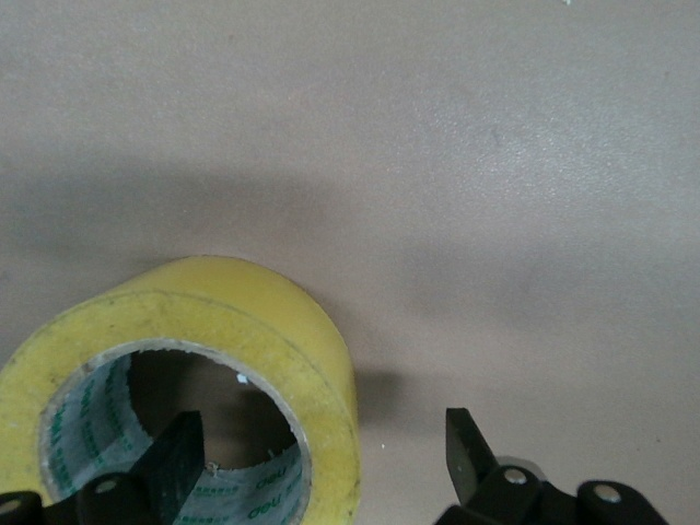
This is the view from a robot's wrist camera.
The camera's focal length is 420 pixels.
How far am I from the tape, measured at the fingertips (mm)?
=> 84
